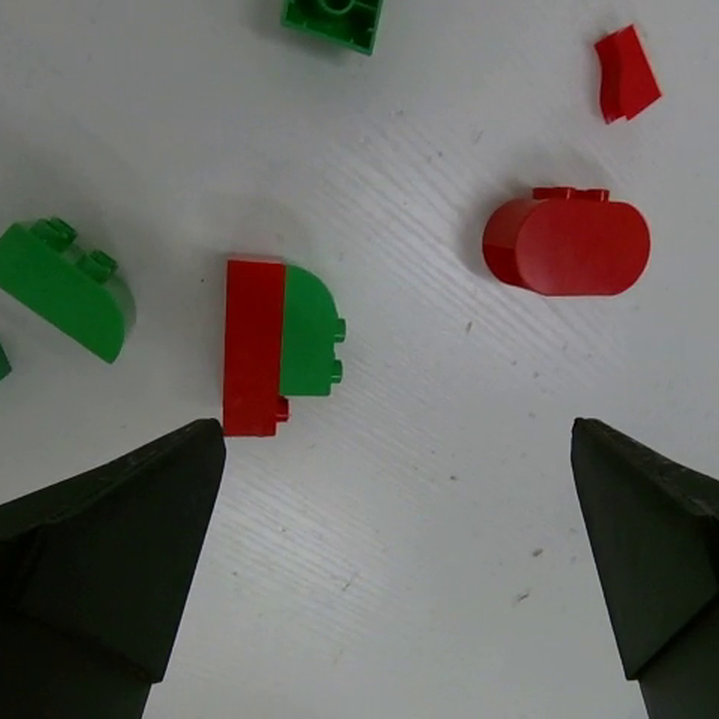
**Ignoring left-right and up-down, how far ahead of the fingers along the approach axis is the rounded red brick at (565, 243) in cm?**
10.2

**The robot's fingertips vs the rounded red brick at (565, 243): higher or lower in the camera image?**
lower

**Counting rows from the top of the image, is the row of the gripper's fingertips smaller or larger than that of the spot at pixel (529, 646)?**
smaller

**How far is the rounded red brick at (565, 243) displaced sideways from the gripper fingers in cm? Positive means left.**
-6.5

